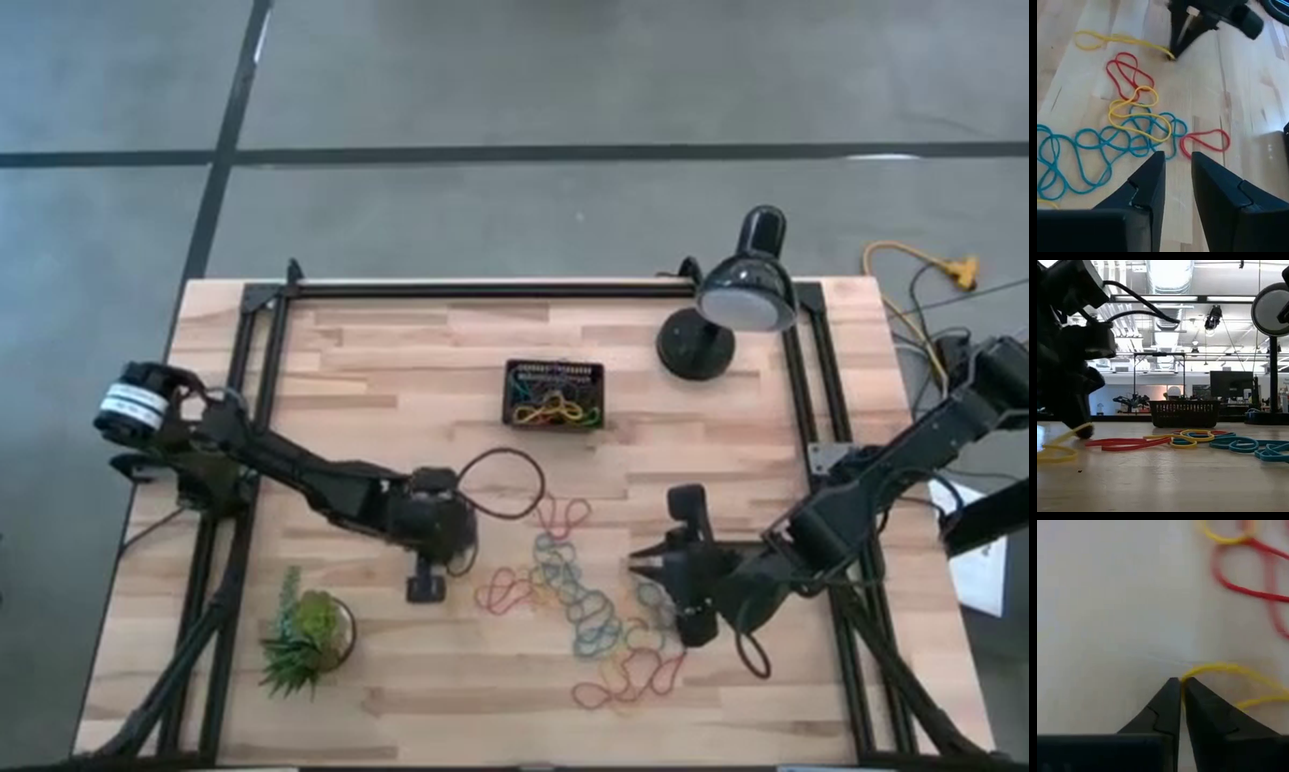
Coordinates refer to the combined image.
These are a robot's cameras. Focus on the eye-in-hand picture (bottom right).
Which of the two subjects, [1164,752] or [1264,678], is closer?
[1164,752]

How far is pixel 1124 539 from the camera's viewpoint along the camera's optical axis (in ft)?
0.44

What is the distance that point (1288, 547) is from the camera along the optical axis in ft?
0.45

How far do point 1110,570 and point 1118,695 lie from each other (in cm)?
7.0

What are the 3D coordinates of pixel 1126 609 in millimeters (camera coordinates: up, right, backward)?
(20, -21, -127)

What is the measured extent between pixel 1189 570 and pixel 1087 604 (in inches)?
2.44

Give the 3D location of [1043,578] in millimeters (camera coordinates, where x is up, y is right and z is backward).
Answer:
(38, -68, -128)

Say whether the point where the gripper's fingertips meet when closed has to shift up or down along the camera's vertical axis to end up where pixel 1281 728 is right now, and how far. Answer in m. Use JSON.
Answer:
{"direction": "down", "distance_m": 0.025}

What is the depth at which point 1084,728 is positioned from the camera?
11.7 centimetres

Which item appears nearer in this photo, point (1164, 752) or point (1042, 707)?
point (1164, 752)

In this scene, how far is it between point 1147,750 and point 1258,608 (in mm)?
120

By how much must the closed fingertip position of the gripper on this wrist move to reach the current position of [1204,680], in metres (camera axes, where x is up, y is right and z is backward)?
(0.001, 0.013, -0.015)

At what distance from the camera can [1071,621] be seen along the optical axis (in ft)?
0.41

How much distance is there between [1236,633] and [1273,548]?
0.06 metres

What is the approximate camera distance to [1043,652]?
0.401ft

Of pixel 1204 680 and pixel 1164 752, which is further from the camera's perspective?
pixel 1204 680

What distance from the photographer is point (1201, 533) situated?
136 mm

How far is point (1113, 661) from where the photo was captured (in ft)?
0.41

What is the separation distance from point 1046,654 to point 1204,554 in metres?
0.11

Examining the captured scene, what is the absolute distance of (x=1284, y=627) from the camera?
13.2 cm

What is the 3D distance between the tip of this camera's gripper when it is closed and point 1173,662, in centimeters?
1.9

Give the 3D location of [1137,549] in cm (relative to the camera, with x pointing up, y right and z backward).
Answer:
(5.6, -1.5, -13.2)

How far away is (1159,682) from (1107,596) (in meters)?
0.06

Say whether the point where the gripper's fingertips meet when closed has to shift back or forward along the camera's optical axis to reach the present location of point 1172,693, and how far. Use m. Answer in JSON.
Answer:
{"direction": "back", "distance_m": 0.024}

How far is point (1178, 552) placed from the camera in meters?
0.13
